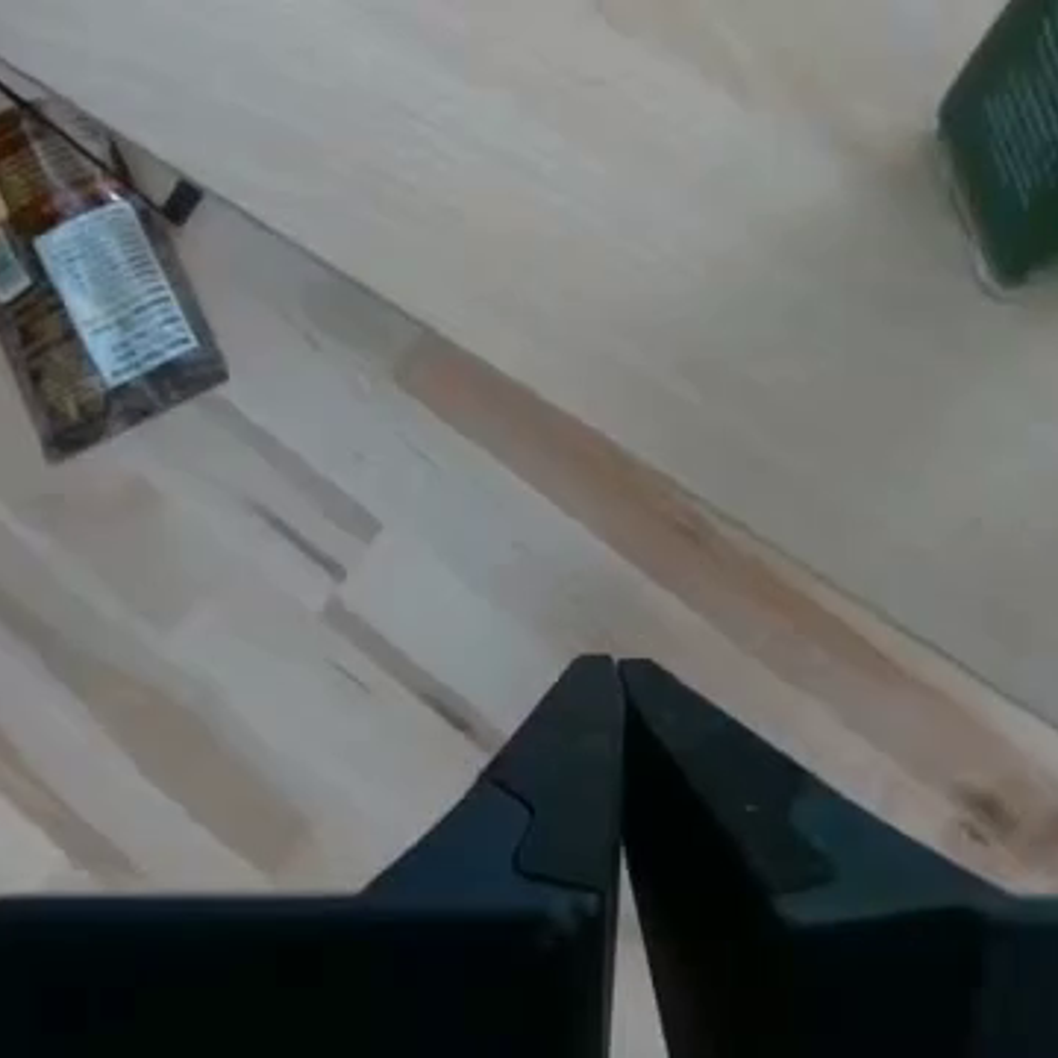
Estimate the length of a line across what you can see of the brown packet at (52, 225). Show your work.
Real size ≈ 12.9 cm
Edges: (3, 116), (140, 419)
Apparent size = sqrt((140 - 3)^2 + (419 - 116)^2) = 333 px
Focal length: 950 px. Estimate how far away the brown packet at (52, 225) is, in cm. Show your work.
Depth = focal length * real size / apparent size = 950 * 12.9 / 333 = 36.8 cm
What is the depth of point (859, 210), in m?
0.198
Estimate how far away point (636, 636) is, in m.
0.345
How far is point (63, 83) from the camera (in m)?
0.219
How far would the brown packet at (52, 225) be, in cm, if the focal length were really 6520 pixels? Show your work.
Depth = focal length * real size / apparent size = 6520 * 12.9 / 333 = 252.6 cm
